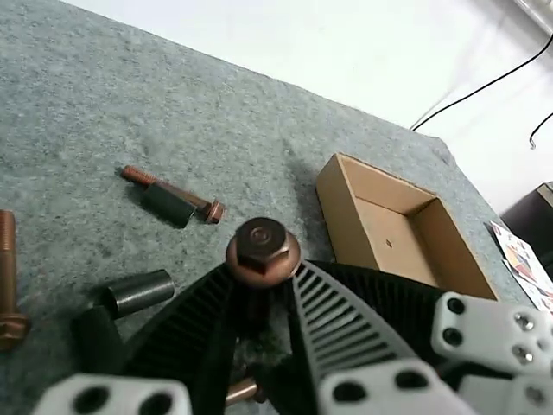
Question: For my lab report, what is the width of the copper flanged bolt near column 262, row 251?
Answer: approx. 20 millimetres

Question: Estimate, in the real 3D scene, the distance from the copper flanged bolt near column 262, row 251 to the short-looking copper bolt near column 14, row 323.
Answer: approx. 123 millimetres

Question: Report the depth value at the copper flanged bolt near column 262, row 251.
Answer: approx. 113 millimetres

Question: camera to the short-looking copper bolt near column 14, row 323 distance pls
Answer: approx. 164 millimetres

